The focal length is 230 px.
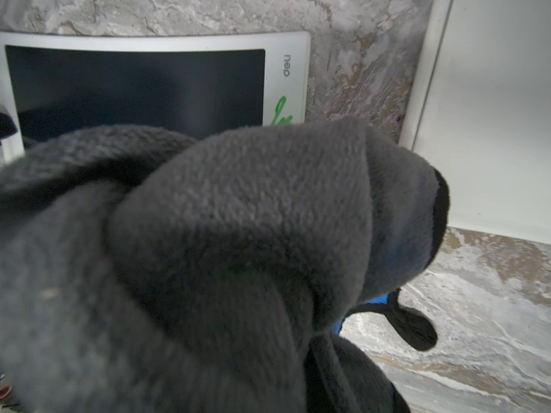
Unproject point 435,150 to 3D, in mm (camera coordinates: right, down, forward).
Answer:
(101, -33, 140)

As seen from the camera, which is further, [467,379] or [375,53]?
[467,379]

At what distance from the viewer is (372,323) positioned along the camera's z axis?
0.579 ft

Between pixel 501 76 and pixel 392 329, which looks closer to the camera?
pixel 501 76

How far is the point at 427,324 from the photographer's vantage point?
0.534 ft

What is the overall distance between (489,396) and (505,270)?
0.10 meters

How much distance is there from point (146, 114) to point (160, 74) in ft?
0.09

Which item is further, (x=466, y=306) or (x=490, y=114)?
(x=466, y=306)

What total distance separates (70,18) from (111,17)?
3.3 cm

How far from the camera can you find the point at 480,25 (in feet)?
0.40

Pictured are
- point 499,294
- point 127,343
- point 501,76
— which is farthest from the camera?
point 499,294

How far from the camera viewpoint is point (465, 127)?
0.13m

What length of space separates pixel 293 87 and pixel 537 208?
17.0 centimetres

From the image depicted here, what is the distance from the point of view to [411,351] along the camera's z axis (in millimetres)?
175

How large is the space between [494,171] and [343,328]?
145 millimetres

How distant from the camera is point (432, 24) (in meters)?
0.13

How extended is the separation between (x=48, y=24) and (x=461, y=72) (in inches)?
11.07

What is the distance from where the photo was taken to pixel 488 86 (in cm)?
12.7

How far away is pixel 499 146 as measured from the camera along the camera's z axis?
5.18 inches

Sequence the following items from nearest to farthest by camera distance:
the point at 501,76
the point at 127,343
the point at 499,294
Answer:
the point at 127,343
the point at 501,76
the point at 499,294

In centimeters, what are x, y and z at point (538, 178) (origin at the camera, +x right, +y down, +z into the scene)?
(16.0, -1.6, 13.1)

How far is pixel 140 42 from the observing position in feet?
0.54

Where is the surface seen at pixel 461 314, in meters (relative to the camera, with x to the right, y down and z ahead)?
(0.134, 0.073, 0.160)
